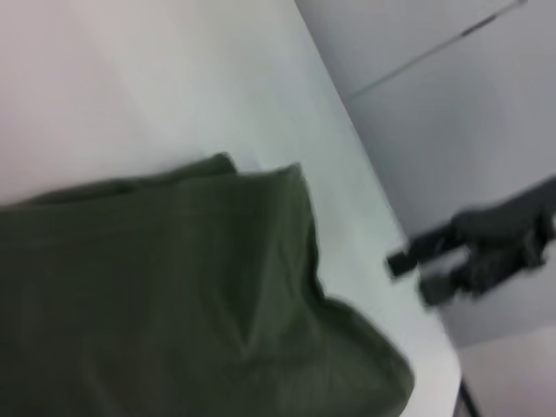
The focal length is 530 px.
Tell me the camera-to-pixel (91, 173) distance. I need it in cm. approx. 30.2 centimetres
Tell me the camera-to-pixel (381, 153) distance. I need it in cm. approx. 74.3 centimetres
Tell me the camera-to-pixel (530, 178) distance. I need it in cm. approx. 67.3 centimetres
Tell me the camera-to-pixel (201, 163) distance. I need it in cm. approx. 37.4 centimetres
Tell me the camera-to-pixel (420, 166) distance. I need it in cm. approx. 72.6 centimetres
